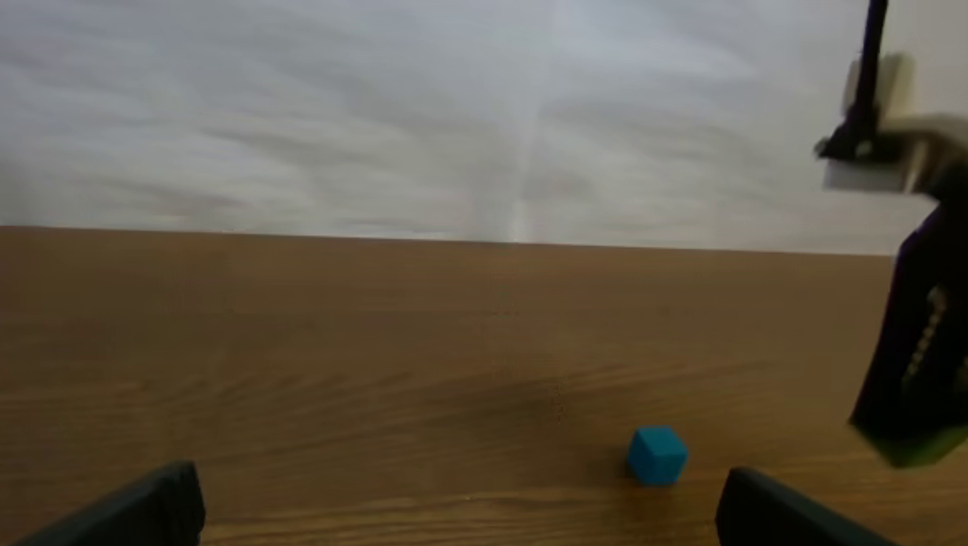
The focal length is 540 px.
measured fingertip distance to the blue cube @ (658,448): 29.8 centimeters
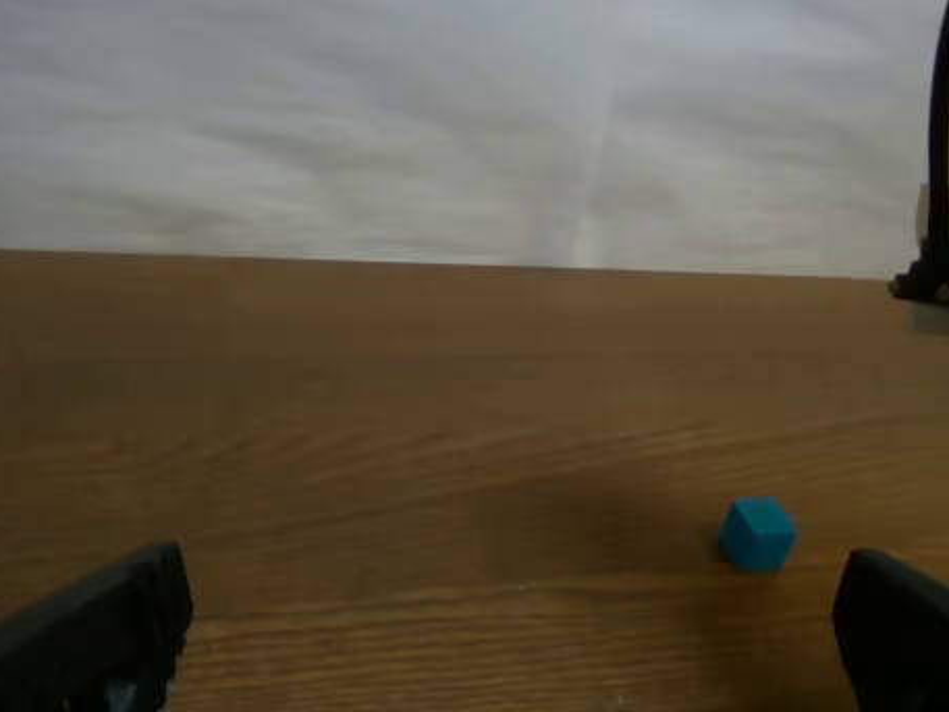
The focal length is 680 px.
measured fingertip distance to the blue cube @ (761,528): 29.7 centimeters
